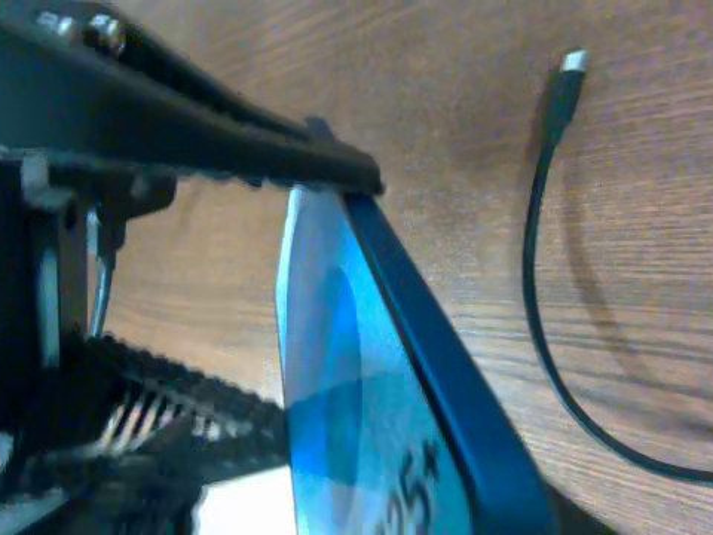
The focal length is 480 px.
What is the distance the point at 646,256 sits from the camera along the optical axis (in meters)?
0.167

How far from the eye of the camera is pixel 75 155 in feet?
0.226

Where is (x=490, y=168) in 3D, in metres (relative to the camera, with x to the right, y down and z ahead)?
(0.055, -0.040, 0.201)

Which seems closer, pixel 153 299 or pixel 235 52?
pixel 235 52

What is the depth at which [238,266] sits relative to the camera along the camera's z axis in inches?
12.83

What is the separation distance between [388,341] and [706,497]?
153 mm

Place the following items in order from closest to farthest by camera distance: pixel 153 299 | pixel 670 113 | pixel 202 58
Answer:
pixel 670 113 → pixel 202 58 → pixel 153 299

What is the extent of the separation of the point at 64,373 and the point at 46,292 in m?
0.026

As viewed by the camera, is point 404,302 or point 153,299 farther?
point 153,299

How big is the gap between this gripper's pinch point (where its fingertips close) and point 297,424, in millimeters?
36

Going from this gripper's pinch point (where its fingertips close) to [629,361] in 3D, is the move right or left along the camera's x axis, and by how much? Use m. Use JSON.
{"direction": "right", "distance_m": 0.101}

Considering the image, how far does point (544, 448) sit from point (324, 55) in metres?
0.216

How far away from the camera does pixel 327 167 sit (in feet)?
0.303

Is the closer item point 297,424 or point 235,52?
point 297,424

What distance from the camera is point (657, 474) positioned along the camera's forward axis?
170 mm

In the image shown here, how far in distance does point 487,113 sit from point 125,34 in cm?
14.6

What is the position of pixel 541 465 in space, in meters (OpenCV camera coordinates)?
(0.074, 0.080, 0.197)

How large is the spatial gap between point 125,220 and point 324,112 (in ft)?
0.419

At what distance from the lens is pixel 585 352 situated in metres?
0.182

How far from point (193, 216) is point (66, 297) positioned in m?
0.234

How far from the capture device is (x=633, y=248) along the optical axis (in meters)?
0.169

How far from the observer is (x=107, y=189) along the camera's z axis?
0.524 feet

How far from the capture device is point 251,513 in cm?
33.9

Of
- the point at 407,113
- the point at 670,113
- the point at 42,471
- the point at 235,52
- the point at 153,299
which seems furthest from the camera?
the point at 153,299

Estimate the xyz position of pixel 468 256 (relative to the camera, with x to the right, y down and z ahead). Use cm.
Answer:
(4.8, -0.5, 21.1)

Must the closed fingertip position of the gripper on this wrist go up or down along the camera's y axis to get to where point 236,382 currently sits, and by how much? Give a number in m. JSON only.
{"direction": "down", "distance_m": 0.048}

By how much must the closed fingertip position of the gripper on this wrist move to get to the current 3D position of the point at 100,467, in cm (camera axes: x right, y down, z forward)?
(-5.7, 1.5, 2.0)
